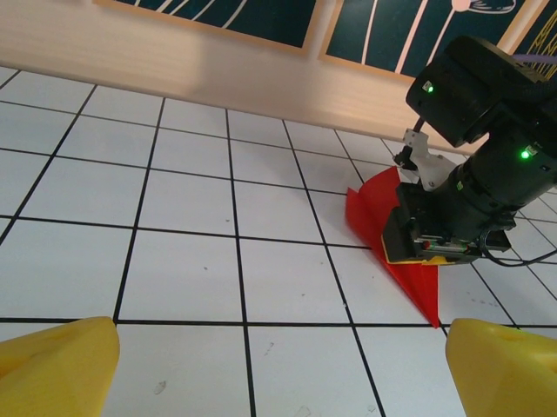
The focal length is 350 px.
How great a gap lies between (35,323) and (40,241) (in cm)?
7.9

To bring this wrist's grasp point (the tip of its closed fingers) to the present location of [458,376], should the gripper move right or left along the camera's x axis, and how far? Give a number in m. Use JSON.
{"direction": "right", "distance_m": 0.047}

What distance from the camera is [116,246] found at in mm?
306

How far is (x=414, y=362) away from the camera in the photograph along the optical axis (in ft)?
0.979

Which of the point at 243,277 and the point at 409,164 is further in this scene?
the point at 409,164

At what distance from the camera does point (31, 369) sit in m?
0.065

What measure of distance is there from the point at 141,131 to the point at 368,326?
0.367 metres

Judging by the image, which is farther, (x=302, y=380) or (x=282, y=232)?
(x=282, y=232)

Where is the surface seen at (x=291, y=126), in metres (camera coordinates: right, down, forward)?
(0.026, -0.145, 0.594)

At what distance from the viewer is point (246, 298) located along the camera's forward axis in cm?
30.2

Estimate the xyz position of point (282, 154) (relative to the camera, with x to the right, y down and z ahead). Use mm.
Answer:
(8, -84, 512)

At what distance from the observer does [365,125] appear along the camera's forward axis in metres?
0.675

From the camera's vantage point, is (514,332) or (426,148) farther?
(426,148)

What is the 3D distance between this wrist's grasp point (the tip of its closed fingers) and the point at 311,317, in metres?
0.222

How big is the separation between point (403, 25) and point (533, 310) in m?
0.470

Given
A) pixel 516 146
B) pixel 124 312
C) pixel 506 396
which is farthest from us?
pixel 124 312

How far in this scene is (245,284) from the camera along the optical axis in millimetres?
314

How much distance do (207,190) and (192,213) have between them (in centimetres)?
4.4

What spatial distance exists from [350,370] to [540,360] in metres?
0.230

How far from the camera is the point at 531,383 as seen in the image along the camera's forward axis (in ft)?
0.214

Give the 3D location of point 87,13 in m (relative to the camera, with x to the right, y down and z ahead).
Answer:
(-0.273, -0.285, 0.491)

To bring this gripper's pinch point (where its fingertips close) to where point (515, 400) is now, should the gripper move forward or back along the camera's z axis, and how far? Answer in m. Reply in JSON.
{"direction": "back", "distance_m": 0.024}

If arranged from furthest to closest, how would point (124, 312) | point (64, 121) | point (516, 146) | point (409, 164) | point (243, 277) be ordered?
point (64, 121), point (409, 164), point (243, 277), point (124, 312), point (516, 146)

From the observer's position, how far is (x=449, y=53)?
10.43 inches

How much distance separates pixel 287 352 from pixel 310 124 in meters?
0.477

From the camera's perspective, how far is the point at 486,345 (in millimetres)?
78

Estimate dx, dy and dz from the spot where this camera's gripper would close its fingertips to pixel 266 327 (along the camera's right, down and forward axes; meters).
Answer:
(-0.010, 0.064, 0.192)
